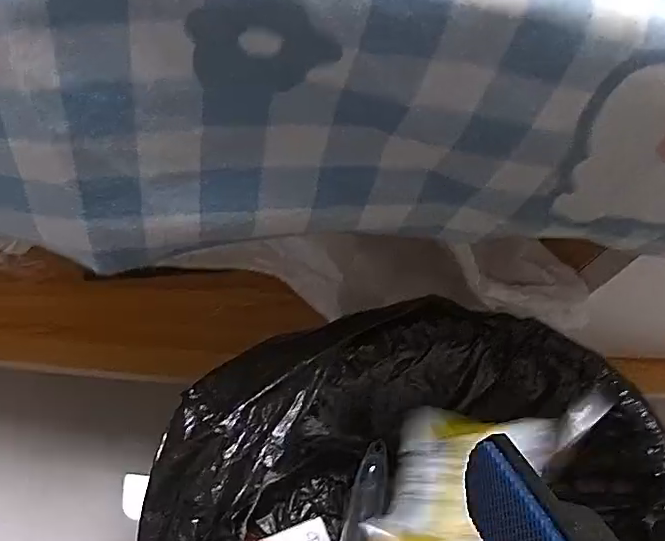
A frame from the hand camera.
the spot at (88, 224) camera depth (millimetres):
151
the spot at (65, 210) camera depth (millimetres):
146
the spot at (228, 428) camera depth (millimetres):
235
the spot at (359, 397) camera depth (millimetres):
316
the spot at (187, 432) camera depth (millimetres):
236
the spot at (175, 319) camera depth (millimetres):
368
